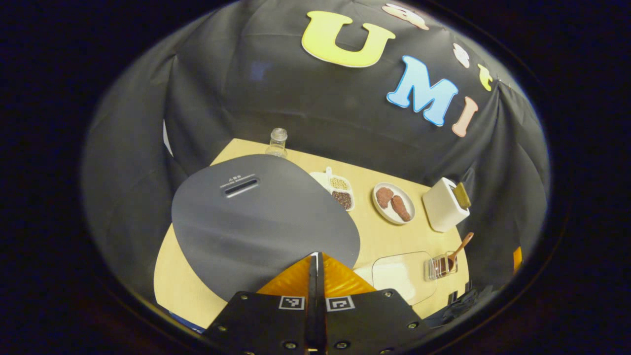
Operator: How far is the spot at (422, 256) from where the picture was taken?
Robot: 42.9 centimeters
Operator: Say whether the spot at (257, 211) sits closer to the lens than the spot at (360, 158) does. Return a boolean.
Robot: True
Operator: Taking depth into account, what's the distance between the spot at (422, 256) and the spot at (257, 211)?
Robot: 59.3 centimeters
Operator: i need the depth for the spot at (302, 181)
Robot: 23.6 centimeters
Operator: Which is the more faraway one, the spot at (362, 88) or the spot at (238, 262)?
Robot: The spot at (362, 88)
